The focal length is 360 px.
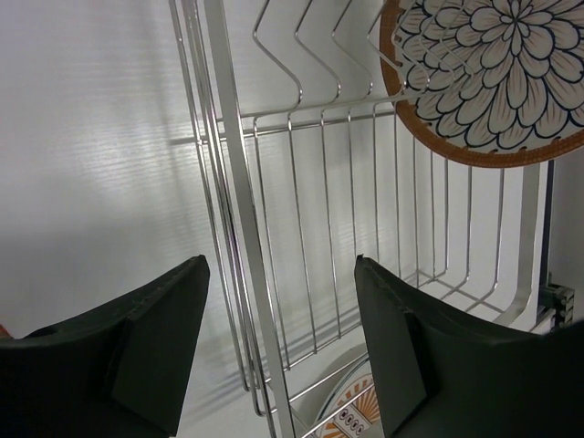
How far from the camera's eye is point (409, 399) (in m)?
0.08

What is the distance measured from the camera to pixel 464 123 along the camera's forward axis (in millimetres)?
283

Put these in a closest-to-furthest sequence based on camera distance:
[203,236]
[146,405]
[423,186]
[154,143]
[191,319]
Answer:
[146,405] < [191,319] < [154,143] < [203,236] < [423,186]

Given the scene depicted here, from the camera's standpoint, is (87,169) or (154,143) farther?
(154,143)

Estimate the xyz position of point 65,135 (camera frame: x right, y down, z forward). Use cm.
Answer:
(-12.9, -4.7, 19.8)

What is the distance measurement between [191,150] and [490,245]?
477mm

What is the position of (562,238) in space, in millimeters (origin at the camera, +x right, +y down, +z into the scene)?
(622, 45, 824)

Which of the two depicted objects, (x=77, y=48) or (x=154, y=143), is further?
(x=154, y=143)

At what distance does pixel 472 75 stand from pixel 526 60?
3.8 centimetres

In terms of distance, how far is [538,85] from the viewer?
0.24 meters

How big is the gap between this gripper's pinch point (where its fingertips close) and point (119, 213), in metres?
0.13

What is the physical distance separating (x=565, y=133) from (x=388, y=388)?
0.23 m

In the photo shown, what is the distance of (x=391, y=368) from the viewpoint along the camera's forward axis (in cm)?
9.3

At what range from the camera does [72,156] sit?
20.2cm

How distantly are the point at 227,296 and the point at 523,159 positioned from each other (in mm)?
238

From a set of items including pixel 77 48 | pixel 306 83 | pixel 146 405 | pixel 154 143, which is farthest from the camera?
pixel 306 83

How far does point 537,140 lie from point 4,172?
32.5cm

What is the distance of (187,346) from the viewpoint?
0.399 ft

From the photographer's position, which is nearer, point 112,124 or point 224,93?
point 224,93

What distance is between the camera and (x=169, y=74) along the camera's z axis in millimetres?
226

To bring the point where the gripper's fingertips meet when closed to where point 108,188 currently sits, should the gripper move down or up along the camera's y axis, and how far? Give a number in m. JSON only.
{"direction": "up", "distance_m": 0.037}

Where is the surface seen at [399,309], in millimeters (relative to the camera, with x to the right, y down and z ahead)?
(25, 22, 87)

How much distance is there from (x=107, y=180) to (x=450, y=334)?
0.689 ft

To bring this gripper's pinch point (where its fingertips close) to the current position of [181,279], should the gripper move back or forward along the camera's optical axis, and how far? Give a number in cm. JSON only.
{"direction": "back", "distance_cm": 3.4}

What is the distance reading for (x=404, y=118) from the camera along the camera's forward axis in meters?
0.32

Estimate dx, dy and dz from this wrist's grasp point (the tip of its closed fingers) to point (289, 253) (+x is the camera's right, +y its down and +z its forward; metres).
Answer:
(0.002, 0.010, 0.156)

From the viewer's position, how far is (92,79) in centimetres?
20.2
